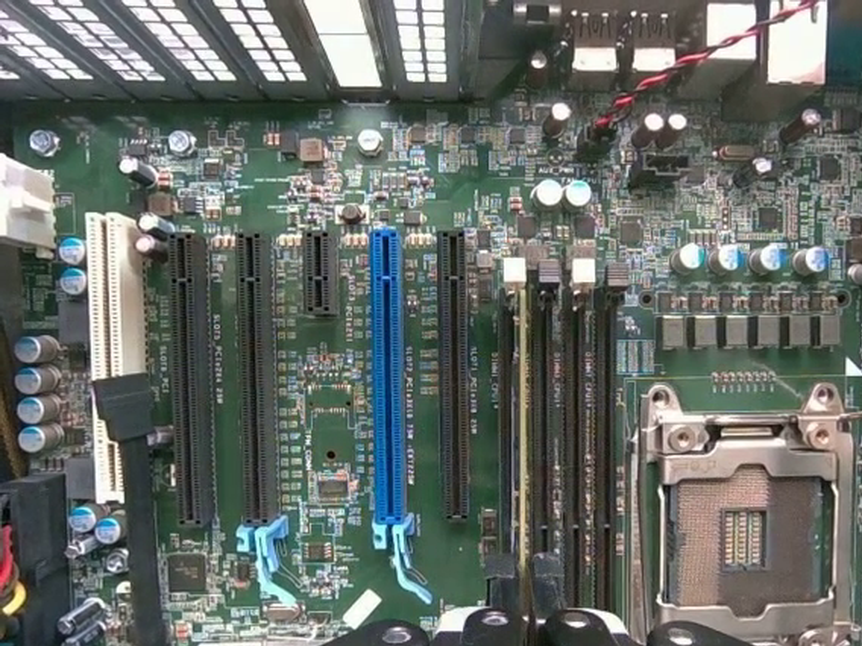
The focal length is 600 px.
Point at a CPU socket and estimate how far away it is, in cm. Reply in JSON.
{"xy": [747, 523], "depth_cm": 19.7}
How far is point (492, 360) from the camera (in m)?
0.193
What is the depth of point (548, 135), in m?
0.192
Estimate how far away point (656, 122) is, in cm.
18.1
